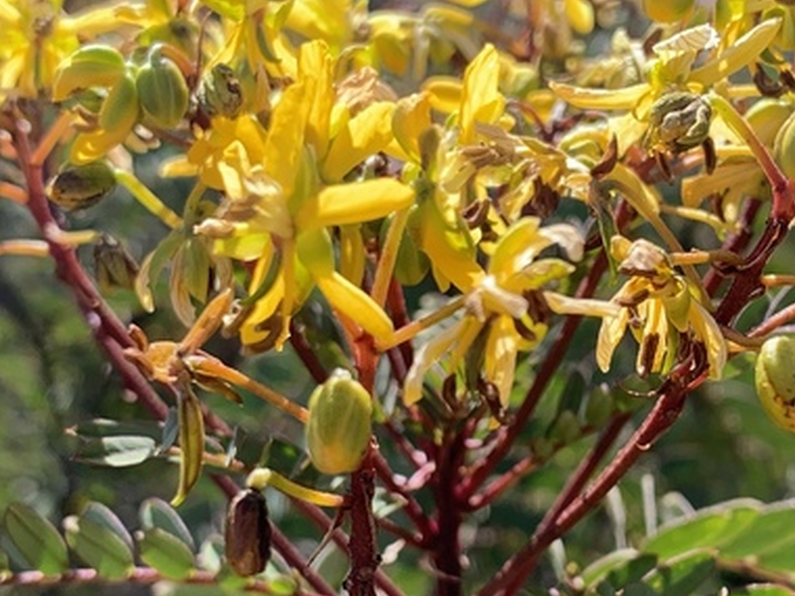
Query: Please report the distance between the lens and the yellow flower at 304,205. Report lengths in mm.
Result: 167 millimetres
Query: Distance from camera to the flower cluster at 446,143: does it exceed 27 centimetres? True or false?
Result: false
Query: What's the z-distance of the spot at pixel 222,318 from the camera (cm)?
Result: 17.5 centimetres
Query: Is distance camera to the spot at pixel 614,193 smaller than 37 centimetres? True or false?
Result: true
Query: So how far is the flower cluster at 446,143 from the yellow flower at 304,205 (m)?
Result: 0.021 metres
